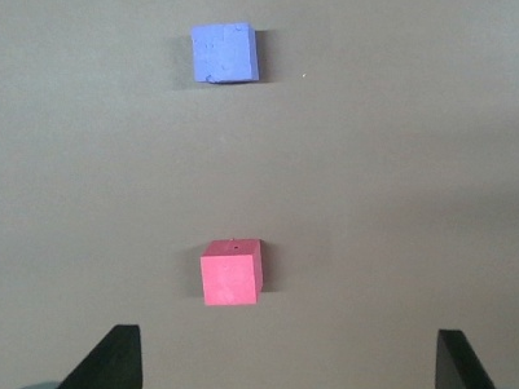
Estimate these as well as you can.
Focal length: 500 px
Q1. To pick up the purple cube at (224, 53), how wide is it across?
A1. Approx. 2.6 inches.

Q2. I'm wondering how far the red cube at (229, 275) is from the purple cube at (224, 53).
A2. Approx. 9.7 inches.

